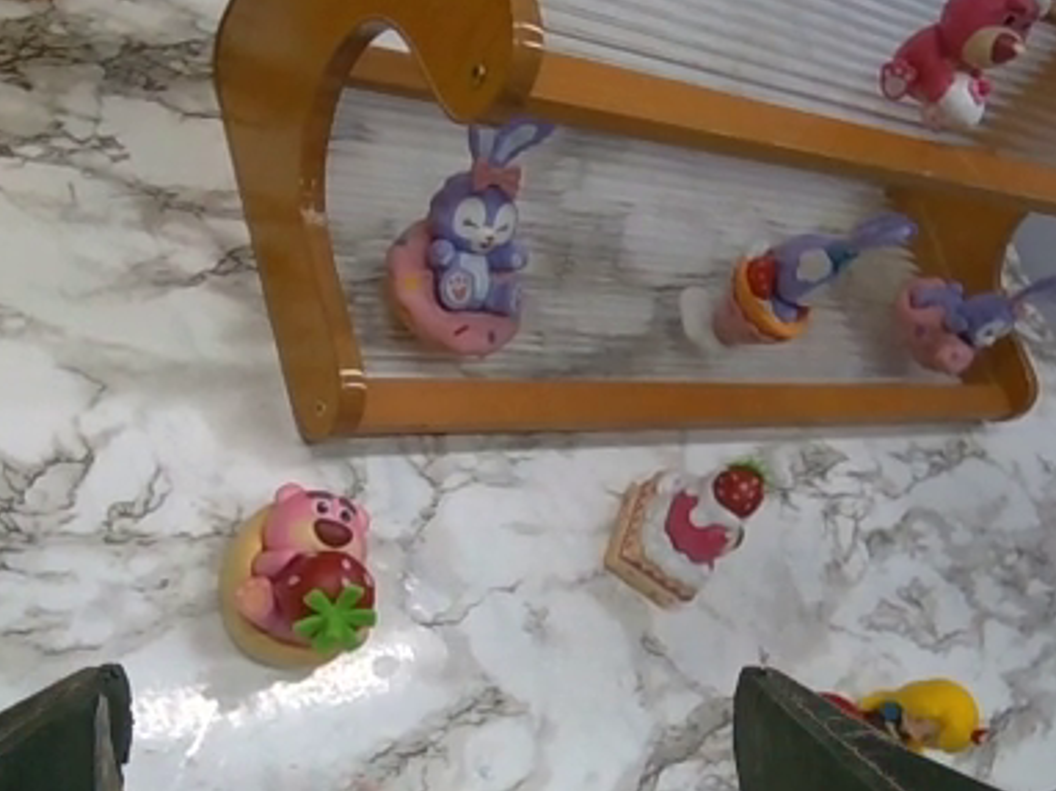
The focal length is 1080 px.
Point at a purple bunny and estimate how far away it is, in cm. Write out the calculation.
Pixel: (475, 252)
Opposite edges: (430, 204), (517, 220)
Span in pixels = √((517 − 430)² + (220 − 204)²) = 88 px
Actual span ≈ 3.5 cm
Depth = focal length × actual span ÷ span in pixels = 1080 × 3.5 ÷ 88 = 43.0 cm
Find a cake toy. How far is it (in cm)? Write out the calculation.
Pixel: (296, 585)
Opposite edges: (299, 486), (299, 668)
Span in pixels = 668 − 486 = 182 px
Actual span ≈ 6.3 cm
Depth = focal length × actual span ÷ span in pixels = 1080 × 6.3 ÷ 182 = 37.4 cm
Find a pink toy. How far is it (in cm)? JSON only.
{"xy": [941, 67], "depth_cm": 42.2}
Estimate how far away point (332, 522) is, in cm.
37.2
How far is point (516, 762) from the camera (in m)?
0.422
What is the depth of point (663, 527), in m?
0.464
